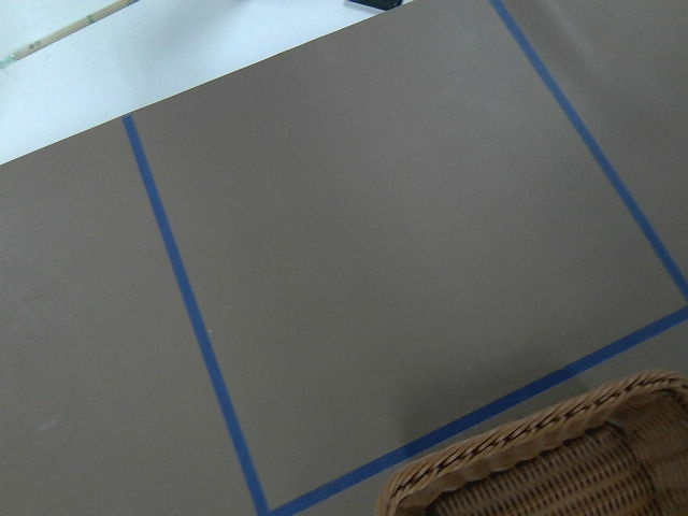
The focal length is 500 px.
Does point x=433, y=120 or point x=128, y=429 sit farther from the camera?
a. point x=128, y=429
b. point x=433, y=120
b.
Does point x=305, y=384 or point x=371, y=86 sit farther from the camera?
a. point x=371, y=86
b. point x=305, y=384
a.
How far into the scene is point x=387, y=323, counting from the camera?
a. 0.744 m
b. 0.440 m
b.
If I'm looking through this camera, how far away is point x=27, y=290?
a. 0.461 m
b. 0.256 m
a.
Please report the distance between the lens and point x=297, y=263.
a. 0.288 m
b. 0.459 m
b.
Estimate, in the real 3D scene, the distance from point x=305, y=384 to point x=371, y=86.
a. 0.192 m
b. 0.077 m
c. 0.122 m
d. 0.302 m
d.
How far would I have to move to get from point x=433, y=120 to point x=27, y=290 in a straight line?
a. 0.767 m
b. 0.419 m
b.
